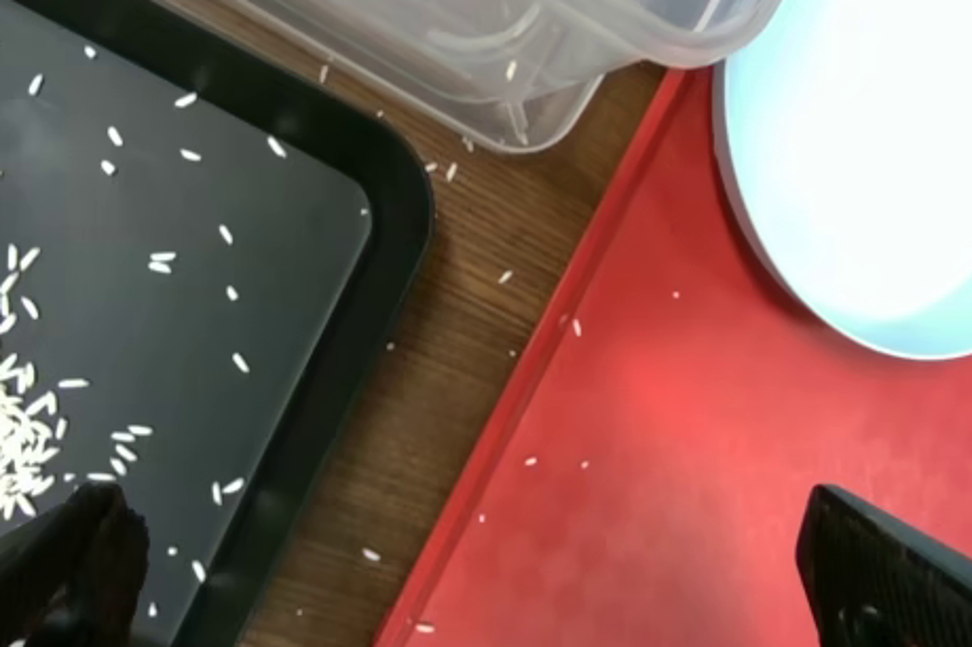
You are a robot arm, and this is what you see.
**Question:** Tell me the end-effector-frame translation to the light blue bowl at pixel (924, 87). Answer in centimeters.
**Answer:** 17.8 centimeters right, 2.3 centimeters up, 20.2 centimeters forward

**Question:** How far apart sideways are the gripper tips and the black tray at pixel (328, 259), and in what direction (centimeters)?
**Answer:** 4.3 centimeters left

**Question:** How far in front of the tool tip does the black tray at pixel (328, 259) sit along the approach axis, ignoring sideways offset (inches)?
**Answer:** 4.7 inches

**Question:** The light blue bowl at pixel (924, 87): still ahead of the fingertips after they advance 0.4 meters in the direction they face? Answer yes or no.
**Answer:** no

